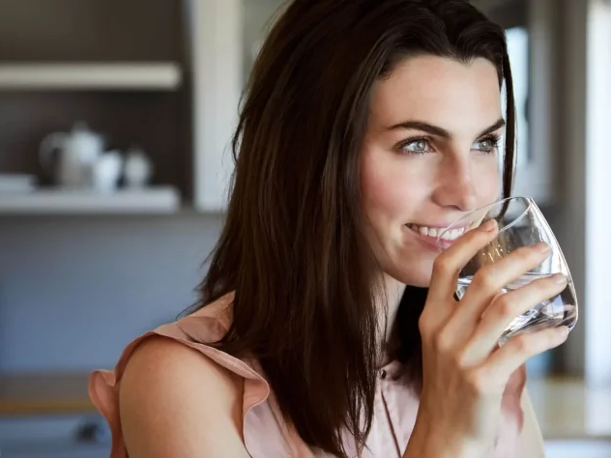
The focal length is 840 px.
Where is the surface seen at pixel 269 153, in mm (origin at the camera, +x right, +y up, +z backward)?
(-48, 100, -1106)

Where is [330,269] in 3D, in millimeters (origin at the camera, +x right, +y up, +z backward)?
(32, -52, -1087)

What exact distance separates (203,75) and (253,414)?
1619mm

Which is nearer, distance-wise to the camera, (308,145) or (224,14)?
(308,145)

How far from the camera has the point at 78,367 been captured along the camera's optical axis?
2.84 meters

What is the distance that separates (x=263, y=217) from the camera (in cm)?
111

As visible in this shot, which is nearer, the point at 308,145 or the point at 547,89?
the point at 308,145

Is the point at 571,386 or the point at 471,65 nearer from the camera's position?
the point at 471,65

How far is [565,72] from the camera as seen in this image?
2.74 meters

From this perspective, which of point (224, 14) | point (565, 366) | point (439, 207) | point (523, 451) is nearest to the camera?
point (439, 207)

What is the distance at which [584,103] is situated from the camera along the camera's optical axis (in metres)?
2.67

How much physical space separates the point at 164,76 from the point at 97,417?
3.25 ft

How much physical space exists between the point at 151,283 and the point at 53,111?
0.67 meters

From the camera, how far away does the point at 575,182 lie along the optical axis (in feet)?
8.94

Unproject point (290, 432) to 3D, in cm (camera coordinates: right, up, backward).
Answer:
(-2, -25, -104)

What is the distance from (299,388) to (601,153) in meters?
1.93

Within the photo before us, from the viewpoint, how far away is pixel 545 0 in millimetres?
2674

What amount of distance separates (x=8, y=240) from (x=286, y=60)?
6.41 ft

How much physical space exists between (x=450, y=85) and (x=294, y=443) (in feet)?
1.62

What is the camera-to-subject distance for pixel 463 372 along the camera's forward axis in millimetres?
829

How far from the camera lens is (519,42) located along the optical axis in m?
2.69

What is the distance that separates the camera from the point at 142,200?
2452 mm

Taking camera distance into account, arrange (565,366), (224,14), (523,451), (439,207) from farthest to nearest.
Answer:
(565,366) → (224,14) → (523,451) → (439,207)
